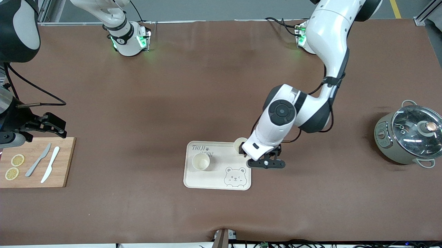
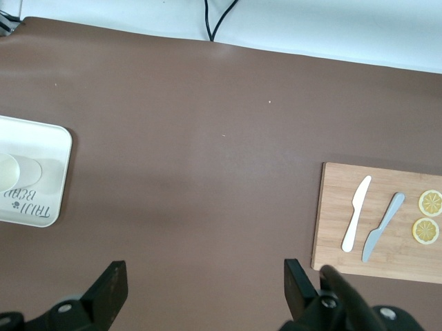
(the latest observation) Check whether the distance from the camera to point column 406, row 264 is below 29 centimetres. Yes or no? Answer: No.
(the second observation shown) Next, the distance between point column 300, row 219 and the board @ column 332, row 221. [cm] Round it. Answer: That's roughly 7 centimetres.
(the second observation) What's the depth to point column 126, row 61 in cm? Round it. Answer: 58 centimetres, roughly.
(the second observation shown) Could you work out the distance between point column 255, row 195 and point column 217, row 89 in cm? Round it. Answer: The distance is about 25 centimetres.
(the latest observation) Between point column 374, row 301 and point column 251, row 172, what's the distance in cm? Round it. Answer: It's about 40 centimetres.
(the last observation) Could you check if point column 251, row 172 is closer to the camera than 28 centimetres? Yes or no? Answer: No.
